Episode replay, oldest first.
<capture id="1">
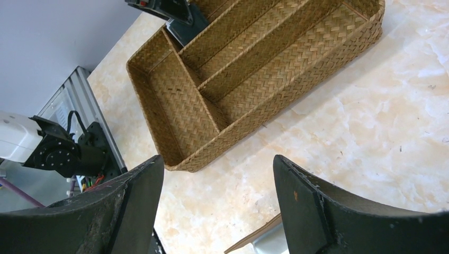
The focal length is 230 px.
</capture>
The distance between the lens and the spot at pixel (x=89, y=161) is 0.438 m.
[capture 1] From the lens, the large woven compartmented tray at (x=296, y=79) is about 0.282 m away.
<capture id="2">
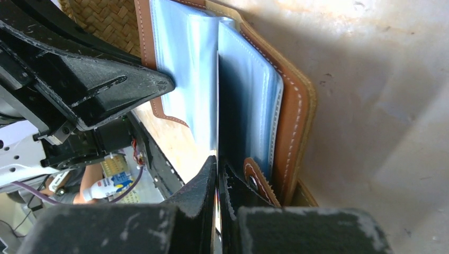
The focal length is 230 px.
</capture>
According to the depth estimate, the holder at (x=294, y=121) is 0.082 m from the camera.
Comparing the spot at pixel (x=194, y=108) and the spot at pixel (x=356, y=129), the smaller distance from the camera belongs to the spot at pixel (x=356, y=129).
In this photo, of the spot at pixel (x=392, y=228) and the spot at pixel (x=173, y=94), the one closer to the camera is the spot at pixel (x=392, y=228).
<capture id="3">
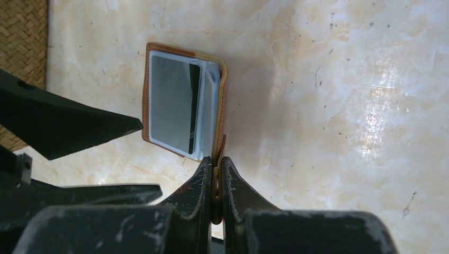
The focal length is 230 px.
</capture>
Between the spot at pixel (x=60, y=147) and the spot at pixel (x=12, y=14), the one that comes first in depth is the spot at pixel (x=60, y=147).
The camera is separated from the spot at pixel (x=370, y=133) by 0.173 m.
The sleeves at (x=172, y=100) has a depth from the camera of 0.218 m.
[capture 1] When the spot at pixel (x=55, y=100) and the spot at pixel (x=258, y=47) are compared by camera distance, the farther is the spot at pixel (x=55, y=100).
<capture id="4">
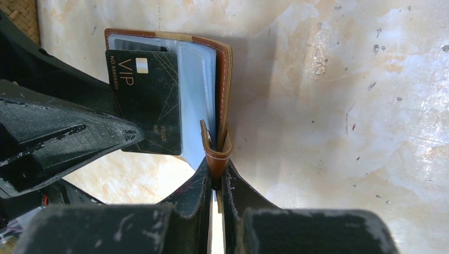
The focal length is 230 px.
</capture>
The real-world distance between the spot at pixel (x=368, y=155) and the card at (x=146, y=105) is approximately 0.151 m.
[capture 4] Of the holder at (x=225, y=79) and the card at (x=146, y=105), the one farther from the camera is the card.
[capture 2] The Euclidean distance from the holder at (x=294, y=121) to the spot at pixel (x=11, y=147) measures 0.457 m.
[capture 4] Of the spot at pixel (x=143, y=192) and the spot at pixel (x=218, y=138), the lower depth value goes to the spot at pixel (x=218, y=138).
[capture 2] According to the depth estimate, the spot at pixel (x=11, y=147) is 0.358 m from the camera.
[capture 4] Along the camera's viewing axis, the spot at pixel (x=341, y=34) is 0.113 m out.
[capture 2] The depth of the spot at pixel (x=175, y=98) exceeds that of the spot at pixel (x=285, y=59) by 0.097 m.
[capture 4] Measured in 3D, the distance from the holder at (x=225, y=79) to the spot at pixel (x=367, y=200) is 0.109 m.
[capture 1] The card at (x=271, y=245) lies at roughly 0.308 m from the camera.
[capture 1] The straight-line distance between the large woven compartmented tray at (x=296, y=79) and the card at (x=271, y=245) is 0.222 m.
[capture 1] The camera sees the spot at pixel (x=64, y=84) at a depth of 0.641 m.
